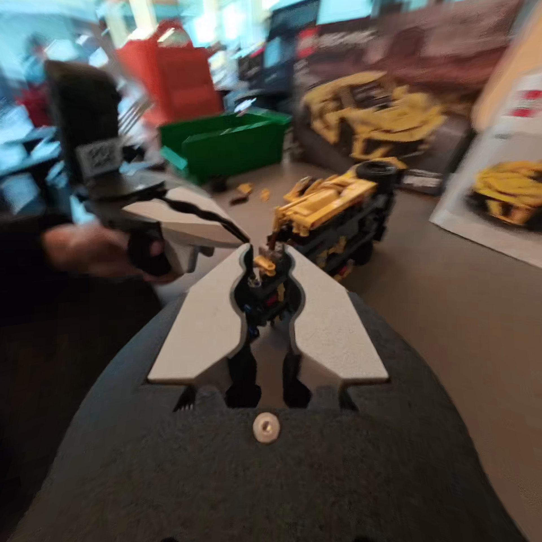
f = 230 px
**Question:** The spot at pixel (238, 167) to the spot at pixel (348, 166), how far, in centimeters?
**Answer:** about 26.9 centimeters

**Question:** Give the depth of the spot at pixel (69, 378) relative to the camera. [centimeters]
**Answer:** about 20.0 centimeters

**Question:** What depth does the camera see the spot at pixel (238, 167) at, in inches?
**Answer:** about 22.8 inches

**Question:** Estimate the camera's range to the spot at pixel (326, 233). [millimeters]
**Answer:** about 214 millimeters

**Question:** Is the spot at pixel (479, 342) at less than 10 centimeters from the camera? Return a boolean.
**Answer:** false

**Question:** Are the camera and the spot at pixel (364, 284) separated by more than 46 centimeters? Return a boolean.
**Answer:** false

